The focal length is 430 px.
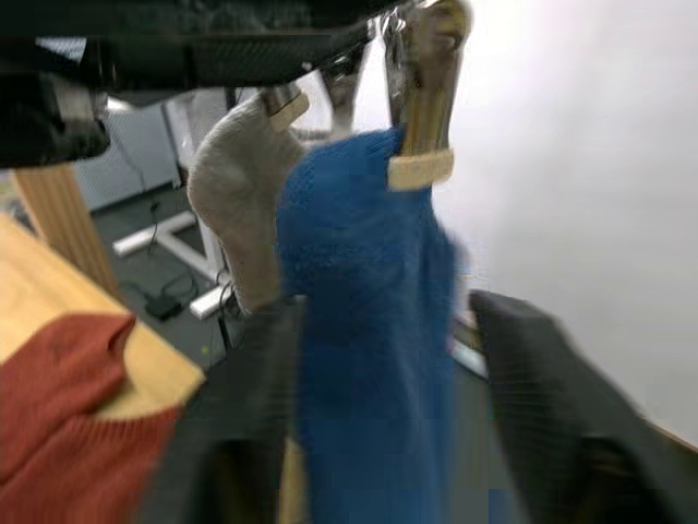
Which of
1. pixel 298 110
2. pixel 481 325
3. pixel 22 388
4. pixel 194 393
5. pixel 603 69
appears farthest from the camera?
pixel 603 69

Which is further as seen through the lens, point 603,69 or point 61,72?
point 603,69

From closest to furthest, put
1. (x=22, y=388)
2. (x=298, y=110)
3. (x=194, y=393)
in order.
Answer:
(x=194, y=393) → (x=298, y=110) → (x=22, y=388)

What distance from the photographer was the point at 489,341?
0.09m

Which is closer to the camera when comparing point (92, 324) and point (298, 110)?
point (298, 110)

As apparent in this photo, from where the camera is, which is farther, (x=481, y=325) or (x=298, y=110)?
(x=298, y=110)

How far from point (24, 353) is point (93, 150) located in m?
0.31

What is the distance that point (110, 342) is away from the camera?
12.84 inches

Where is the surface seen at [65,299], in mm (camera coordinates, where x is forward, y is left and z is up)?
(371, 251, -37)

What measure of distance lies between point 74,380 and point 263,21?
313mm

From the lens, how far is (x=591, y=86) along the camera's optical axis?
720 mm

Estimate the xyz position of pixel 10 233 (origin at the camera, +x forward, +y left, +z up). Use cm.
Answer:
(44.8, 36.2, 2.6)

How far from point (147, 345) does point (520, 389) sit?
1.056 ft

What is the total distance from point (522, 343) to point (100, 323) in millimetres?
353

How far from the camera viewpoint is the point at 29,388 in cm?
29.0

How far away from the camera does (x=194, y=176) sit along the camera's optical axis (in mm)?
175

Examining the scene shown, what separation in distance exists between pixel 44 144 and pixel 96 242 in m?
0.46

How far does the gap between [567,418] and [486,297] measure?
0.134 ft

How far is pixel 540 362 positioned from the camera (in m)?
0.07

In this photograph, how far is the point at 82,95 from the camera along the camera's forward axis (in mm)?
87

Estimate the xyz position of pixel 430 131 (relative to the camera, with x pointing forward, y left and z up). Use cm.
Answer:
(10.9, -2.1, 3.2)

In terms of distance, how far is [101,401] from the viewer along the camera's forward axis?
286 mm

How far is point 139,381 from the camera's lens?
0.30 meters
